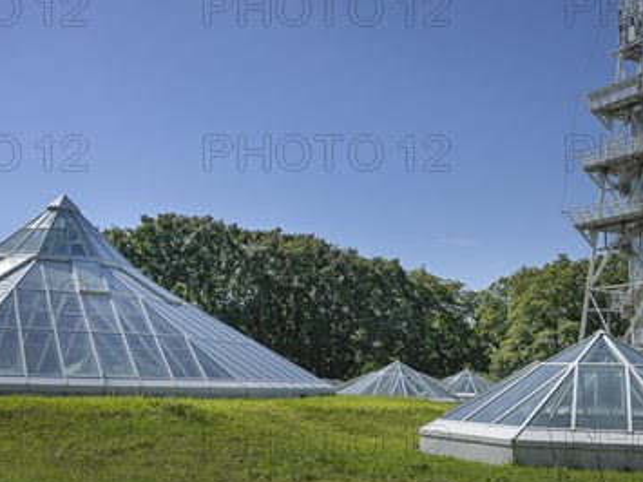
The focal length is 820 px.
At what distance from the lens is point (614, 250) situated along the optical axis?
42948 millimetres

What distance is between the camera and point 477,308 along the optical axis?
2389 inches

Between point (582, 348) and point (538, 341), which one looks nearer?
point (582, 348)

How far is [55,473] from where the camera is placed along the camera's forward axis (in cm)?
1414

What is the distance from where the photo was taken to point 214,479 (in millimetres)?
13717

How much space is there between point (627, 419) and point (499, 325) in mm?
42642

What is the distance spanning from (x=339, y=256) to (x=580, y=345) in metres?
38.9

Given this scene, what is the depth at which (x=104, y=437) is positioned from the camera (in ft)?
59.1

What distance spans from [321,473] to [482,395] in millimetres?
5832

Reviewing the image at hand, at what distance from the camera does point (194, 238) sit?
5632cm

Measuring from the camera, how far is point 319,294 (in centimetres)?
5680

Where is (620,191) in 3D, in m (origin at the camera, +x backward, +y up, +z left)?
(-43.14, 2.68, -16.20)

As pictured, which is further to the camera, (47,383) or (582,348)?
(47,383)

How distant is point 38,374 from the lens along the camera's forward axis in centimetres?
2346

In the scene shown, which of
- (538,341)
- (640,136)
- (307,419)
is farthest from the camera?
(538,341)

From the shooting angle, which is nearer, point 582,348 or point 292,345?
point 582,348

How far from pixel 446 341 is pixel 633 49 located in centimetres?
2425

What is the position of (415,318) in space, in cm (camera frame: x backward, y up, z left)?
(-5745, -542, -666)

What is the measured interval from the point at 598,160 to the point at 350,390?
1786 cm

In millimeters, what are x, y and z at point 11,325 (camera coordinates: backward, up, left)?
(-25431, -2511, 9271)

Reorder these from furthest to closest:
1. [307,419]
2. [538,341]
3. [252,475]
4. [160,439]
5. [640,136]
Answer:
[538,341], [640,136], [307,419], [160,439], [252,475]

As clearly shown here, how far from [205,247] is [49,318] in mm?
29904

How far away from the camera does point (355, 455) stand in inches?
654
